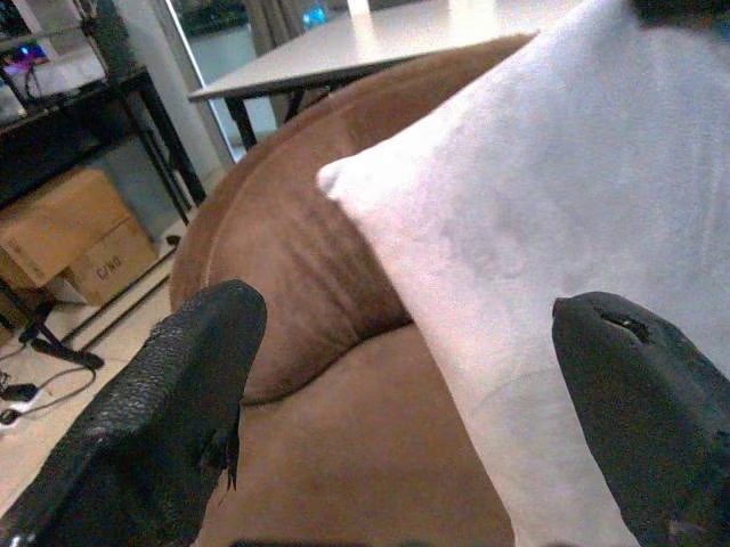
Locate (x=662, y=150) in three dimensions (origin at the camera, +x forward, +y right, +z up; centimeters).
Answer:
(24.4, 15.4, 6.5)

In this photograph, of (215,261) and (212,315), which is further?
(215,261)

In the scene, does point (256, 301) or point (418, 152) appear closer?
point (256, 301)

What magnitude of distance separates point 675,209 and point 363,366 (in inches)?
19.73

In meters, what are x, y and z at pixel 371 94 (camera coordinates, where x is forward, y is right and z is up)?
(0.665, 0.001, 0.258)

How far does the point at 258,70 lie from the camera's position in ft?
3.25

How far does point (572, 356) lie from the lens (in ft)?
0.31

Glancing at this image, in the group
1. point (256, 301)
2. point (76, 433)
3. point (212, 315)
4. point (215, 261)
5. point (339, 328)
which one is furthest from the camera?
point (339, 328)

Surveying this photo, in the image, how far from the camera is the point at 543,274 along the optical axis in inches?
10.44

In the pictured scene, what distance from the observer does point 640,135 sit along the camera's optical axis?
0.807ft

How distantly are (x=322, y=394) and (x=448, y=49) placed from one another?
0.54 m

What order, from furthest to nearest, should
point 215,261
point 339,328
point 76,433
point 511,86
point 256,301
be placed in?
point 339,328, point 215,261, point 511,86, point 256,301, point 76,433

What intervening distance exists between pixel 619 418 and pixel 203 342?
2.68 inches

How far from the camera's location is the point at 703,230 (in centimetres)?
24.2

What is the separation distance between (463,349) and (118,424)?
0.25 m

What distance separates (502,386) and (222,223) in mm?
455

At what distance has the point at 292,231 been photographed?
0.64m

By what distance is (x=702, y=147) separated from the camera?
239 millimetres

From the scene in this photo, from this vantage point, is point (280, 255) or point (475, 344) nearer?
point (475, 344)

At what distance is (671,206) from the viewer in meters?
0.24

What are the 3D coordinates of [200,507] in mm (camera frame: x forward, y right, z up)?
(69, -26, -35)

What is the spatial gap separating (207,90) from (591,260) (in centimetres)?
89.7

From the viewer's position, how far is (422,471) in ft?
1.65
